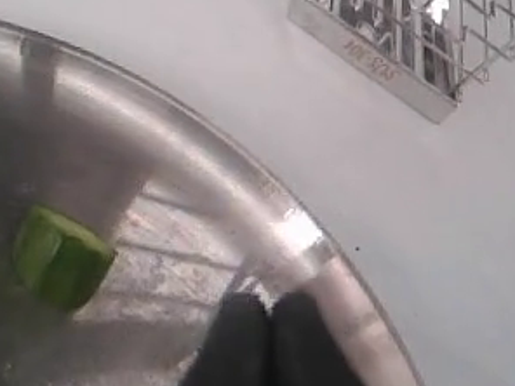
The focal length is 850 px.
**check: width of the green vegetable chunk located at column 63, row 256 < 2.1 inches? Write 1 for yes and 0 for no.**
1

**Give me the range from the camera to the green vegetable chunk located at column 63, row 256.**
about 22 centimeters

